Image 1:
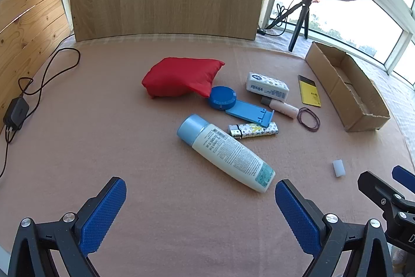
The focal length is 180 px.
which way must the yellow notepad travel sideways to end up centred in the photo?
left
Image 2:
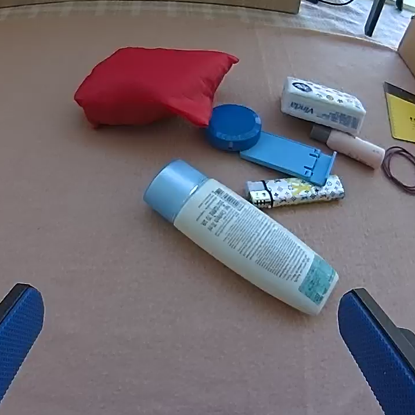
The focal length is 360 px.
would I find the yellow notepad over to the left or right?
right
